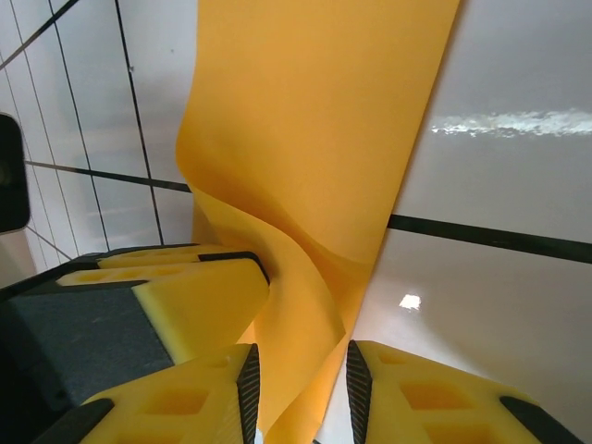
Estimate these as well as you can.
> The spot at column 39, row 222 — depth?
46.7 cm
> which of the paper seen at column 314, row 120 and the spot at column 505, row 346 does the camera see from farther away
the paper seen at column 314, row 120
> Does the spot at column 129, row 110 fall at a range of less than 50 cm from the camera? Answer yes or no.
yes
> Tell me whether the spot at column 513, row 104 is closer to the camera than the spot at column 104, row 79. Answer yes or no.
yes
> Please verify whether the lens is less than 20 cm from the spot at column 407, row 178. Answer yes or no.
yes
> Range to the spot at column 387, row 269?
10.2 cm
